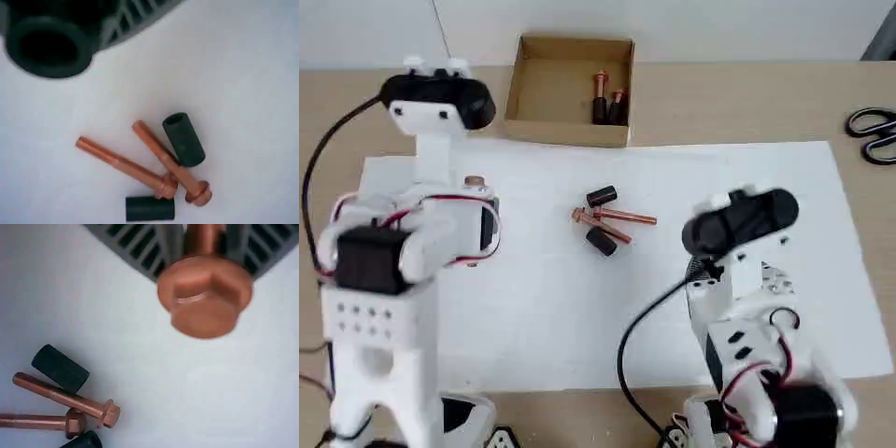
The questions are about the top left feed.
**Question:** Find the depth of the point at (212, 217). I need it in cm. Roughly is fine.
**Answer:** Depth: 26 cm.

